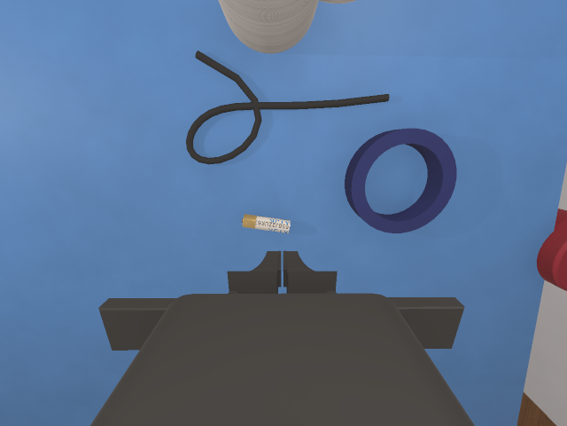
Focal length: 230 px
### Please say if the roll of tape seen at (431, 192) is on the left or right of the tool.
right

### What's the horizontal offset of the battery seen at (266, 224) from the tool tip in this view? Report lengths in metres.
0.017 metres to the left

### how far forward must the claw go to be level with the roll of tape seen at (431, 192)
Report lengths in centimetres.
about 11.6 centimetres

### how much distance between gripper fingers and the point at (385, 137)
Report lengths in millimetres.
about 156 millimetres

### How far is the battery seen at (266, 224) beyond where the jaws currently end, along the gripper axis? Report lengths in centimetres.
about 11.1 centimetres

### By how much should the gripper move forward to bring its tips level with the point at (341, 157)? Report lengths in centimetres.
about 12.9 centimetres

